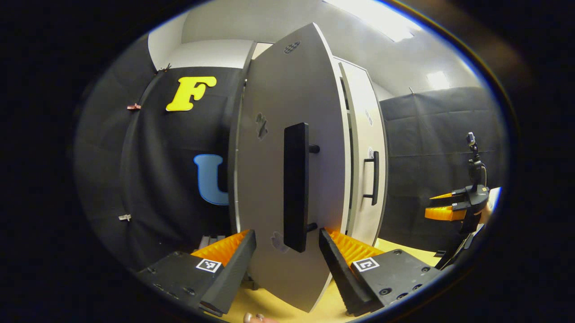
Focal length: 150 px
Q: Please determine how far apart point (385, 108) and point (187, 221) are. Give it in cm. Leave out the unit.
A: 189.0
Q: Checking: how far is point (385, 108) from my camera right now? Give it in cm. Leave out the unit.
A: 107.0
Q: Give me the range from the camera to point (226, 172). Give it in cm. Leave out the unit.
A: 75.3
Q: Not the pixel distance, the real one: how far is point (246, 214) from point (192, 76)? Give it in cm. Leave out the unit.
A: 101.3
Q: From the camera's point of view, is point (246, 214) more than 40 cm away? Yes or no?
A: no
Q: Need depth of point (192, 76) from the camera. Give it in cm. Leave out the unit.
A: 63.2
